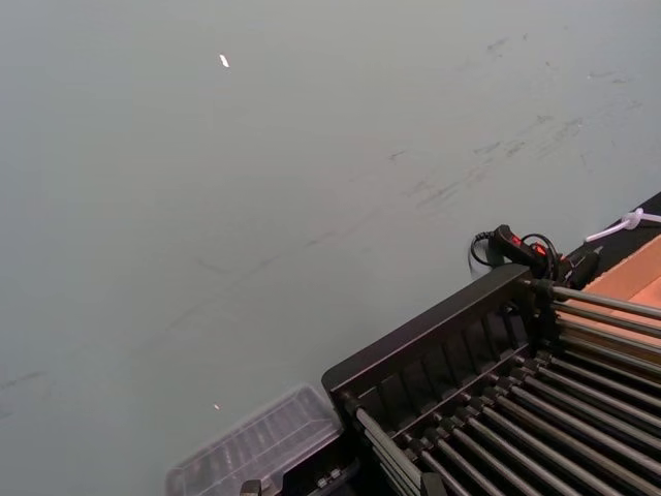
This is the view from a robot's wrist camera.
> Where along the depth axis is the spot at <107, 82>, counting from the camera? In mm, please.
The spot at <107, 82> lies at roughly 339mm from the camera.
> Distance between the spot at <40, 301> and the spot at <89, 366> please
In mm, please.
The segment joining the spot at <40, 301> and the spot at <89, 366> has a length of 75mm.
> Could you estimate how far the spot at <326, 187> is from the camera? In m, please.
Along the camera's viewing axis, the spot at <326, 187> is 0.423m out.
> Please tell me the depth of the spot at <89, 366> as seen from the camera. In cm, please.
Measured from the camera, the spot at <89, 366> is 38.6cm away.
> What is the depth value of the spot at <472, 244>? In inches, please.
The estimated depth of the spot at <472, 244> from the camera is 19.9in.
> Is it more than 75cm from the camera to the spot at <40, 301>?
No.
